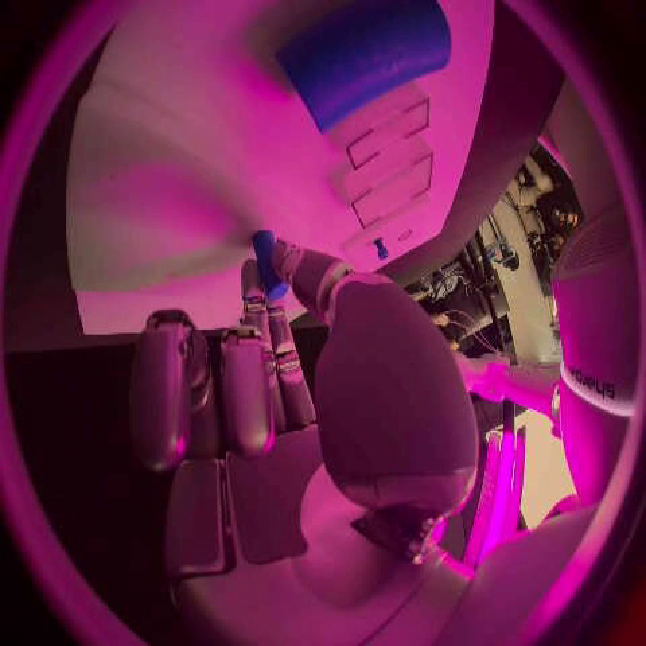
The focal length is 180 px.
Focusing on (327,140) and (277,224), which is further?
(277,224)

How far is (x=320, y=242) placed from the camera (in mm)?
184

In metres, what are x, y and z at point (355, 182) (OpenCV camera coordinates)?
(0.026, -0.078, 0.110)

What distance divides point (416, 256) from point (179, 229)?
42.8 centimetres

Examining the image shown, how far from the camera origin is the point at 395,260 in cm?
34.0

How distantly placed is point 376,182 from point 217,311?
0.723ft

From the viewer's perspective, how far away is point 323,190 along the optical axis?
0.122m

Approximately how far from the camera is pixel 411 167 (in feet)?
0.331

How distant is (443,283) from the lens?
122.9 cm

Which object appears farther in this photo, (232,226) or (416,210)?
(416,210)

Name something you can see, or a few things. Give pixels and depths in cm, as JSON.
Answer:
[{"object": "small blue peg", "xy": [265, 260], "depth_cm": 11.8}]

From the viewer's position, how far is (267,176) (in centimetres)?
9.5

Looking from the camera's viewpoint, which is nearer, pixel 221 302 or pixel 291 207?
pixel 291 207

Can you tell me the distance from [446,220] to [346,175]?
0.819ft

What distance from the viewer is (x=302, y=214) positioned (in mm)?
137

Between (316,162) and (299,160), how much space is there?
0.040ft

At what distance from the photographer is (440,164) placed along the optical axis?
0.406 ft

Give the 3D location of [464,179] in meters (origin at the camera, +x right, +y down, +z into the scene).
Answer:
(0.183, -0.143, 0.156)
